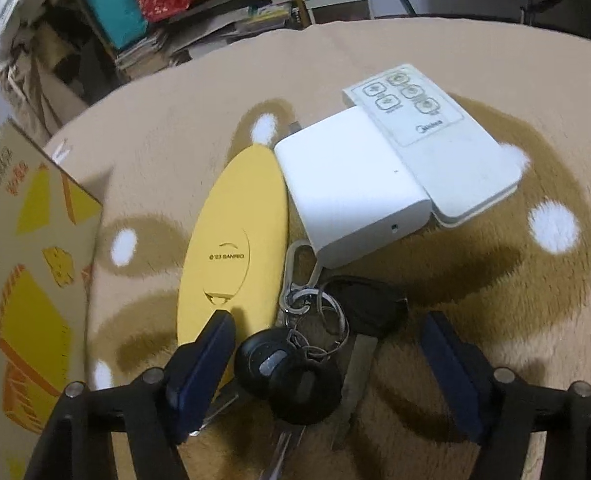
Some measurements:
the white remote depth from viewpoint: 12.9 centimetres.
nearer to lens (the yellow oval case / point (x=302, y=377)): Point (x=302, y=377).
